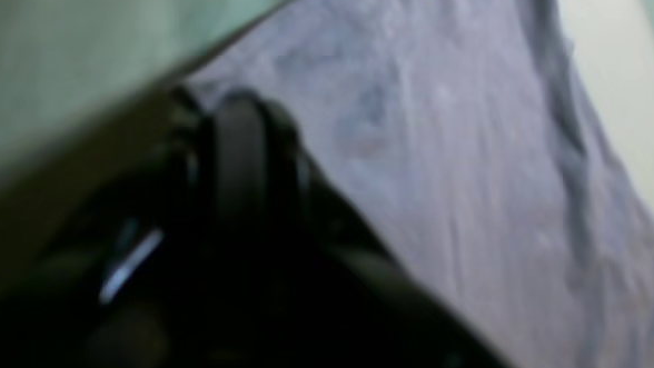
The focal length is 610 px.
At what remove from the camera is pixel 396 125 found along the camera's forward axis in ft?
1.109

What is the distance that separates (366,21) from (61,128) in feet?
0.599

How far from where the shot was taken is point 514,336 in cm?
38.7

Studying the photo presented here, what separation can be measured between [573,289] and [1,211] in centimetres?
37.1

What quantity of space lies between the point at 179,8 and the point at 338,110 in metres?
0.094

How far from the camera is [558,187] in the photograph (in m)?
0.448

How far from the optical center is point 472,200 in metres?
0.379

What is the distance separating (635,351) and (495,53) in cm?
23.8

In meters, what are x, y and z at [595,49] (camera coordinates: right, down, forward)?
(0.214, -0.111, 0.539)

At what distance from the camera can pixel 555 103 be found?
18.27 inches

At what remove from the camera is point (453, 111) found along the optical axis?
378 millimetres

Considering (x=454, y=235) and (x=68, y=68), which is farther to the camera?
(x=454, y=235)

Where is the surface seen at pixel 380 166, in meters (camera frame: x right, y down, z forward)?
(0.026, -0.009, 0.325)

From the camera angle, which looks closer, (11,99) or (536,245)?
(11,99)

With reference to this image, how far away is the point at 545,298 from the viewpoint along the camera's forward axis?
0.416 m

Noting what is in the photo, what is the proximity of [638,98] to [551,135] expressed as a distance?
0.175 m

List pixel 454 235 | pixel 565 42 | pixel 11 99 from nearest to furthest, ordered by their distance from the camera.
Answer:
pixel 11 99
pixel 454 235
pixel 565 42

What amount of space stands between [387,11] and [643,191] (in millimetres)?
311

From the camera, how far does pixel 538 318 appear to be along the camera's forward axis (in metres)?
0.407

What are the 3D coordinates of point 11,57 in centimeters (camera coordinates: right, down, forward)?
(-11.8, -4.8, 20.9)

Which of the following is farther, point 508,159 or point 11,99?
point 508,159

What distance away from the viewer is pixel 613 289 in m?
0.471

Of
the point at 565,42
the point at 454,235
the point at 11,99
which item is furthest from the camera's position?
the point at 565,42
